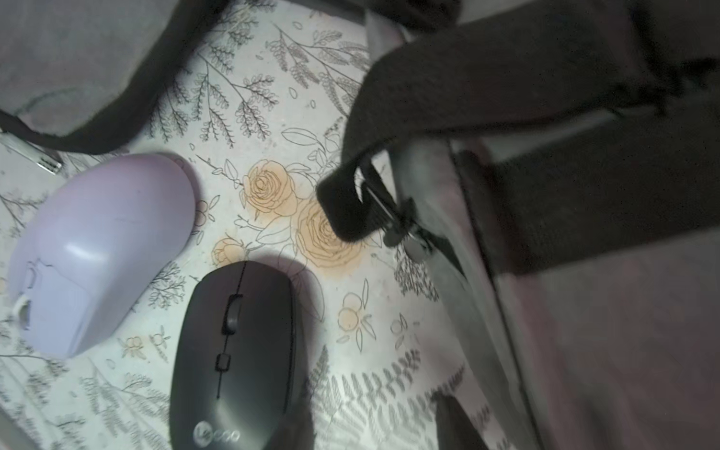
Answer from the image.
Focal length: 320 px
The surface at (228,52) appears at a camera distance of 19 cm.
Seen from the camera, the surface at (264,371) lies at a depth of 14 cm.
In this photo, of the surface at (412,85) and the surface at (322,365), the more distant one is the surface at (322,365).
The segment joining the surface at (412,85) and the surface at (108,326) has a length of 19 cm.
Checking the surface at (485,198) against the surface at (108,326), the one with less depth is the surface at (485,198).
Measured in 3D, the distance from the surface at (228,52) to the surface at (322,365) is 17 cm.
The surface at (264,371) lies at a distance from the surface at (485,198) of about 11 cm.
